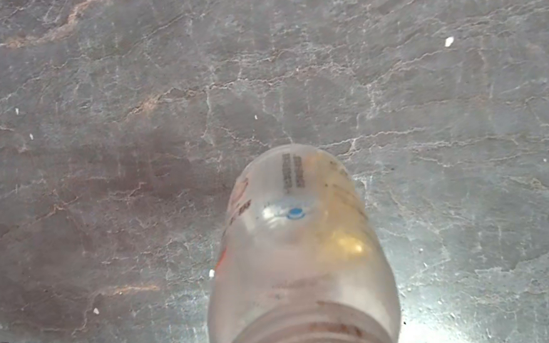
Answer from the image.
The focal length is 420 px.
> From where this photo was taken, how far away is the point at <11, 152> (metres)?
0.472
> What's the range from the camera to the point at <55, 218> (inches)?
18.3
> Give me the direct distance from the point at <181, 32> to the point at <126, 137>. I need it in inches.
4.4
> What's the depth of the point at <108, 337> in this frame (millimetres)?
465
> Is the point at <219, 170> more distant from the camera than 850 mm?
no
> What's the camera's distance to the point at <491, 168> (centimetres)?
32.1
